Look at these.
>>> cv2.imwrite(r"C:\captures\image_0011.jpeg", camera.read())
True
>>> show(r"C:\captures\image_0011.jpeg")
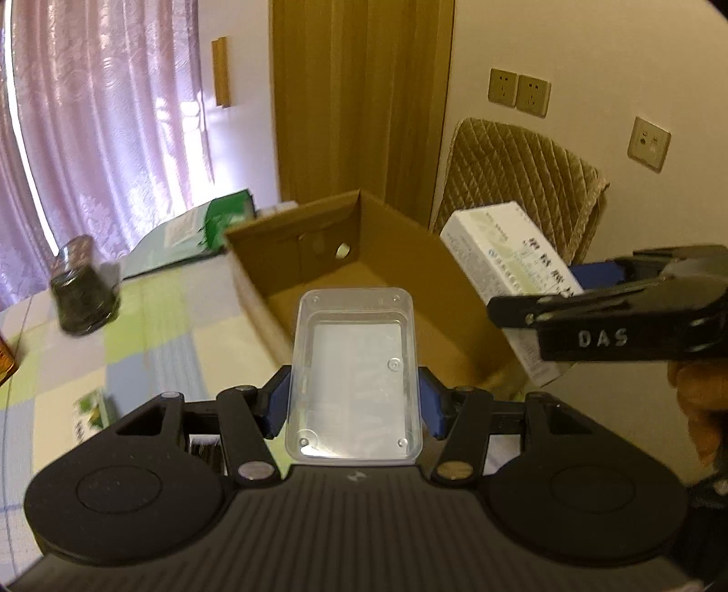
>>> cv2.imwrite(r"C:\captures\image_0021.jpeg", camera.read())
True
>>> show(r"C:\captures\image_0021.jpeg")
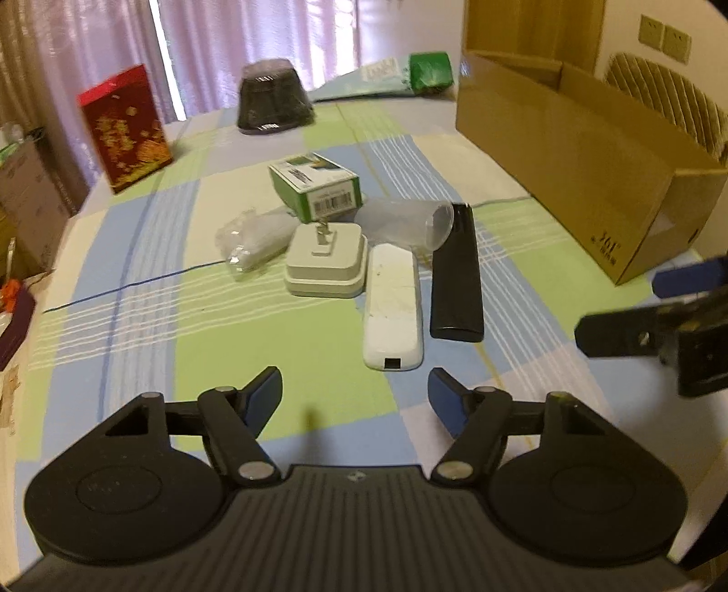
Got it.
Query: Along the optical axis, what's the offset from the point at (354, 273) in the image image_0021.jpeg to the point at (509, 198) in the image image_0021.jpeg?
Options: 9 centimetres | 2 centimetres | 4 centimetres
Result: 9 centimetres
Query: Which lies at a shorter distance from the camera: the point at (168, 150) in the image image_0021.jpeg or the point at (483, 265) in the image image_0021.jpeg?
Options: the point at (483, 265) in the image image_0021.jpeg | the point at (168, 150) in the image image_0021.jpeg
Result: the point at (483, 265) in the image image_0021.jpeg
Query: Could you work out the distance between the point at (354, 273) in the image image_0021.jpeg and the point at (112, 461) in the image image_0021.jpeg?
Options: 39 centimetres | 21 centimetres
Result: 21 centimetres
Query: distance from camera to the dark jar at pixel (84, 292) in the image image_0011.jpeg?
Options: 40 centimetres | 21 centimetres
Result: 40 centimetres
